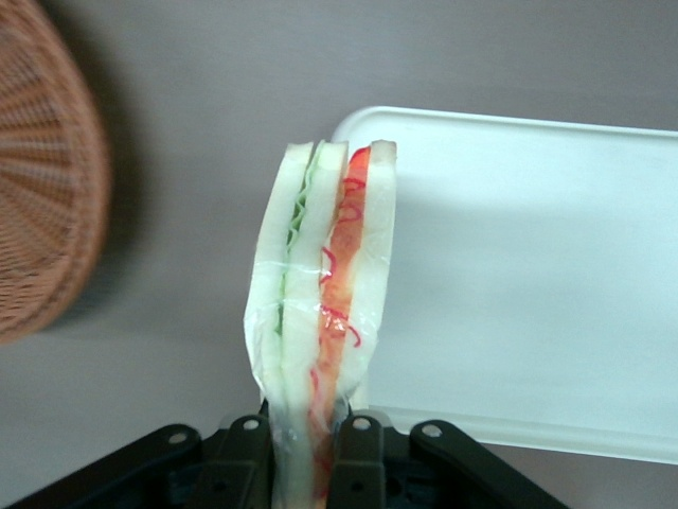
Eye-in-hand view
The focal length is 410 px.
### Pixel (x=262, y=40) and pixel (x=440, y=371): how much farther off is the second one (cm)?
6.6 centimeters

### i need the depth for pixel (x=279, y=436)
Give it in cm.
12.3 centimeters

### Which of pixel (x=318, y=107) and the sandwich located at (x=318, y=317) is at the greater distance from the camera?
pixel (x=318, y=107)

### Depth of pixel (x=463, y=170) minus depth of pixel (x=359, y=344) (cm)?
15.9 centimeters

### Can you tell how far pixel (x=618, y=323) is from the camera (cm)?
32.1 centimeters

